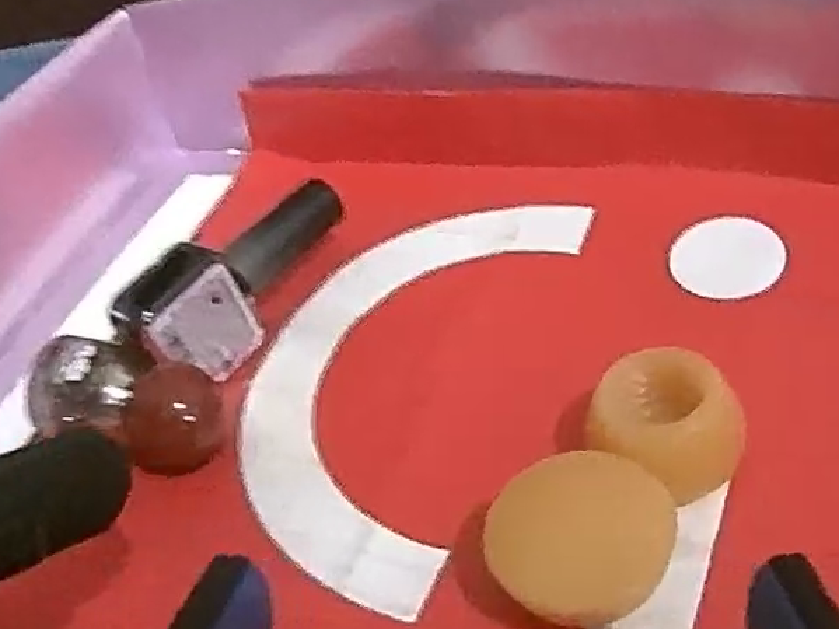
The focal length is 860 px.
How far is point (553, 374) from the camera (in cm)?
21.8
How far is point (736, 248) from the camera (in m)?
0.236
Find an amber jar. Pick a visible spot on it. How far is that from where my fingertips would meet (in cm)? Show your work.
Where the fingertips would meet: pixel (512, 583), depth ≈ 12.9 cm
Amber jar: pixel (666, 426), depth ≈ 17.7 cm
Ahead = object depth - fingertip depth = 17.7 - 12.9 = 4.8 cm
Right of the fingertips ≈ 3.2 cm
Down from the fingertips ≈ -2.0 cm
Distance = √(ahead² + right² + down²) = √(4.8² + 3.2² + (-2.0)²) = 6.1 cm
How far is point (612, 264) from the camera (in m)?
0.243
